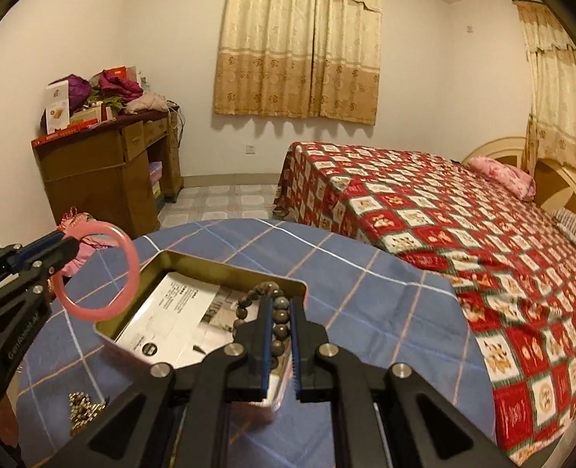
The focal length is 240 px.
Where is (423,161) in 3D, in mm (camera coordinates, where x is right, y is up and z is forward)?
(887, 478, 1326)

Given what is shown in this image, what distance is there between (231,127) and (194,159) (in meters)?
0.46

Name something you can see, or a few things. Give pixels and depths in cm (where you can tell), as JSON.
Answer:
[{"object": "bed", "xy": [441, 219], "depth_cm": 52.5}, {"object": "tin", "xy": [192, 260], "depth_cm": 28.6}, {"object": "dark bead bracelet", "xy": [280, 317]}, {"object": "blue checked cloth", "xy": [364, 290], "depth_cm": 31.4}, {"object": "bangle", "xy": [134, 266]}, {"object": "gold chain", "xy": [83, 410]}]

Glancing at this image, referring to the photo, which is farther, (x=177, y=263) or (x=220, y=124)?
(x=220, y=124)

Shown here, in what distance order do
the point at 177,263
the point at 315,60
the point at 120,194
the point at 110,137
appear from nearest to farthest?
the point at 177,263 → the point at 110,137 → the point at 120,194 → the point at 315,60

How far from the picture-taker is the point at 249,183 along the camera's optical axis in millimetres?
2266

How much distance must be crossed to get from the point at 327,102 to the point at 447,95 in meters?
1.58

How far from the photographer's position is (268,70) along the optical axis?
167.6cm

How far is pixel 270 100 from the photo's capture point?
1.83 metres

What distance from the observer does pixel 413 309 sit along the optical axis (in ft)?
0.89

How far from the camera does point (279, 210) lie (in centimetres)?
170.4

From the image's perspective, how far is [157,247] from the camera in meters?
0.35

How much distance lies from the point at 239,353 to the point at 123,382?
21.2 cm

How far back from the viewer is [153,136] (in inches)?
50.50

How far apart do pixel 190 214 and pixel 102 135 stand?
38.85 inches

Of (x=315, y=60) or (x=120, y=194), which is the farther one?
(x=315, y=60)

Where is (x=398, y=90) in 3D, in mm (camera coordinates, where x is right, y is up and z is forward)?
(1154, 1495, 1955)

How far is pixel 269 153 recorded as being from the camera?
85.33 inches
